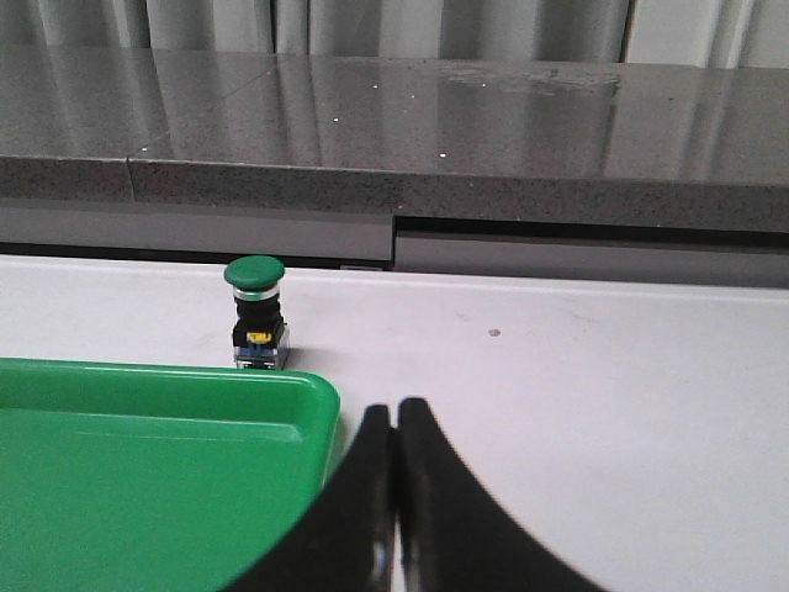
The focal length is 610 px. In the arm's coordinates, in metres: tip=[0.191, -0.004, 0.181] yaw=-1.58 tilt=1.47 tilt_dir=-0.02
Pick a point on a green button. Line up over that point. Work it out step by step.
Green button: pixel (255, 271)
Going straight down, the gripper lands: below the picture
Gap right in the picture: about -0.087 m
Gap up in the picture: about 0.258 m
Picture right, in the arm's axes = (cos(yaw), sin(yaw)) = (cos(-1.58), sin(-1.58)) = (-0.009, -1.000)
Picture up, in the arm's axes = (-sin(yaw), cos(yaw)) = (1.000, -0.009)
Move = gap right * picture right + gap up * picture up = -0.087 * (-0.009, -1.000) + 0.258 * (1.000, -0.009) = (0.259, 0.085) m
Target = tip + move = (0.191, -0.004) + (0.259, 0.085) = (0.450, 0.081) m
Length of the move = sqrt(0.259^2 + 0.085^2) = 0.273 m
Lined up before moving (within 0.02 m)? 0.273 >= 0.02, so no
